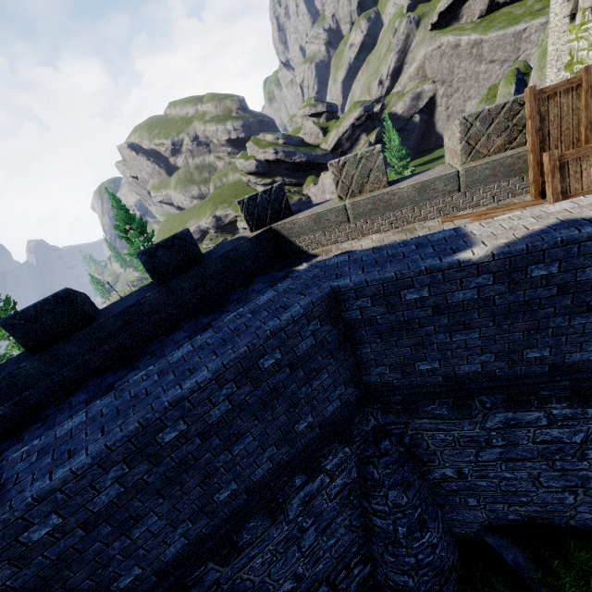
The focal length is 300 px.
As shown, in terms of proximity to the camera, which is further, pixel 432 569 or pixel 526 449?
pixel 432 569

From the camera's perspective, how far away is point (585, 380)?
487cm

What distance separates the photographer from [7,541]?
3.03m

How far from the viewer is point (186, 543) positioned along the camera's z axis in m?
4.27

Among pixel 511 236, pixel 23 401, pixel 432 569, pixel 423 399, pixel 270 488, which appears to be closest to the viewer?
pixel 511 236

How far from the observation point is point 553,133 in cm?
611

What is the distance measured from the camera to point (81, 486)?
10.8ft

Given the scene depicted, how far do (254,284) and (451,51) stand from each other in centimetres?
6763

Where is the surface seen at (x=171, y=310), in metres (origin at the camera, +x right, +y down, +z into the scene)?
(-3.12, 0.36, 7.43)

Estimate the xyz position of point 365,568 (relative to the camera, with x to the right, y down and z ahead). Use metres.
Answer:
(2.05, 8.00, 8.70)

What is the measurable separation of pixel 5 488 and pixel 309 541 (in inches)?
240

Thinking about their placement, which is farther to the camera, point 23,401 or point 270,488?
point 23,401

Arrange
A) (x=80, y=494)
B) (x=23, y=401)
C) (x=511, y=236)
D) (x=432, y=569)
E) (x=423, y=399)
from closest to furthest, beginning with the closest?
(x=80, y=494), (x=511, y=236), (x=423, y=399), (x=23, y=401), (x=432, y=569)

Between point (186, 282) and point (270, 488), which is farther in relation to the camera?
point (186, 282)

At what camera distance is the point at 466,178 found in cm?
695

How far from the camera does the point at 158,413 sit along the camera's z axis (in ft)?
11.6

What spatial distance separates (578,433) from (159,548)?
7.94m

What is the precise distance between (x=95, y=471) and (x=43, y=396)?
4385 mm

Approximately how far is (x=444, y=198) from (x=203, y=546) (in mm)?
8428

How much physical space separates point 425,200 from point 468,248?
3.84 meters

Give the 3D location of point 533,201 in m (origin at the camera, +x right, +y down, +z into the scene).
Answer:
(5.23, -2.09, 6.52)

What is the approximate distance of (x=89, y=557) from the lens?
354cm

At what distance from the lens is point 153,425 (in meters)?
3.54
